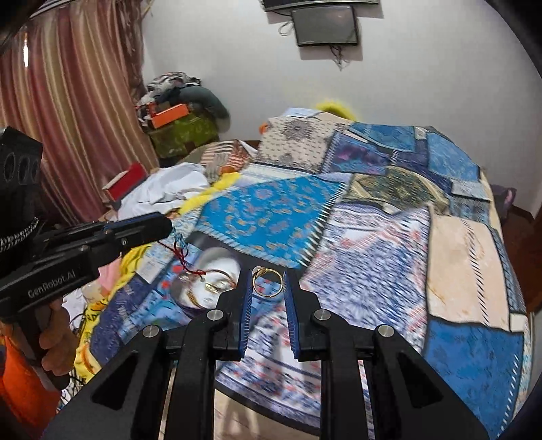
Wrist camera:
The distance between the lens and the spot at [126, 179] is 101.6 centimetres.
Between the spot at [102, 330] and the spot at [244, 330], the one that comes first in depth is the spot at [244, 330].
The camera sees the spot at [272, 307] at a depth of 22.2 centimetres.
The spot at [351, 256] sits 24.0 centimetres from the camera.
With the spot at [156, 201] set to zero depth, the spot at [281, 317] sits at -54.6 centimetres.
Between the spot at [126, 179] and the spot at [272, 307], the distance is 119.5 centimetres.
